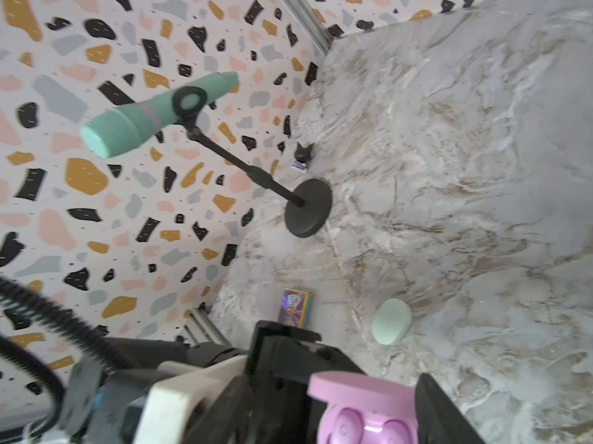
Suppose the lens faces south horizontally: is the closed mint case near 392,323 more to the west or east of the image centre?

West.

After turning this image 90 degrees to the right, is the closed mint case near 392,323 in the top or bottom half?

Bottom.

